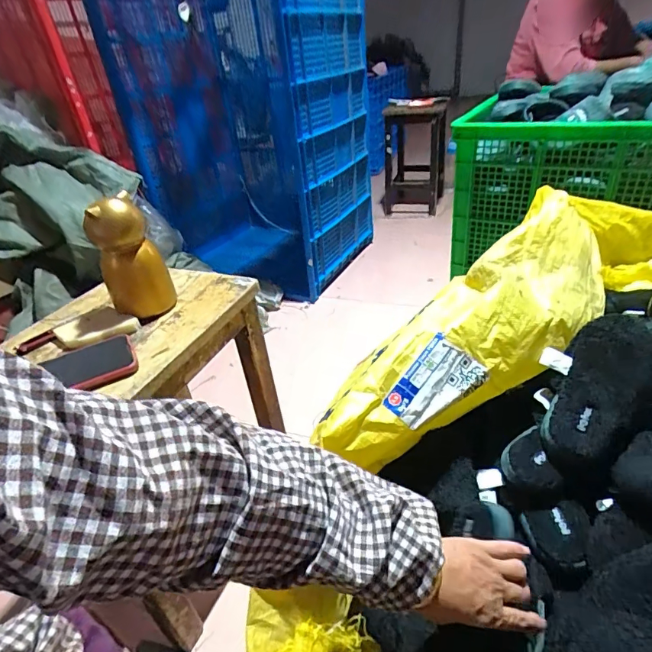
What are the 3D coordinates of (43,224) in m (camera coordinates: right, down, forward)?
(-0.878, -0.317, 1.354)

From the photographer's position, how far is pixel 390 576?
1.163 feet

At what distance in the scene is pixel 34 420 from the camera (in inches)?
7.69

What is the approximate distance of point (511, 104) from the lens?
1.116m

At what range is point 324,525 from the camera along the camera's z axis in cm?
32.7

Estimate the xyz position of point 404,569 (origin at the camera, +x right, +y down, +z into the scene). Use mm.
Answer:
(64, 199, 356)

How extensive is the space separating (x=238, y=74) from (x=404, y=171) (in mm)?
983

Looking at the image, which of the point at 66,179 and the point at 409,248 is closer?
the point at 66,179

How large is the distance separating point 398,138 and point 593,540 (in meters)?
2.053

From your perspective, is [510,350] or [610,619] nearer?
[610,619]

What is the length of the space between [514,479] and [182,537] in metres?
0.483

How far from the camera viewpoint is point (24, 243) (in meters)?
1.360

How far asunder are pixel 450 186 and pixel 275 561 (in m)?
2.438

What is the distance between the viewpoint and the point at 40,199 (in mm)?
1331

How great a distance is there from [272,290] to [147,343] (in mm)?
994

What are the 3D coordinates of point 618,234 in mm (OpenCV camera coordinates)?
(557, -174, 828)

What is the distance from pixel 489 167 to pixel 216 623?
1098 mm

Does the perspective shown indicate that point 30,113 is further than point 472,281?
Yes

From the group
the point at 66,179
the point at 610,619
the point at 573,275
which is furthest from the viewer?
the point at 66,179

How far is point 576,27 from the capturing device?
1.105m

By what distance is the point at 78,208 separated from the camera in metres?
1.366

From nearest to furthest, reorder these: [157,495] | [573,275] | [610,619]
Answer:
1. [157,495]
2. [610,619]
3. [573,275]

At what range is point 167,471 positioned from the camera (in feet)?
0.806
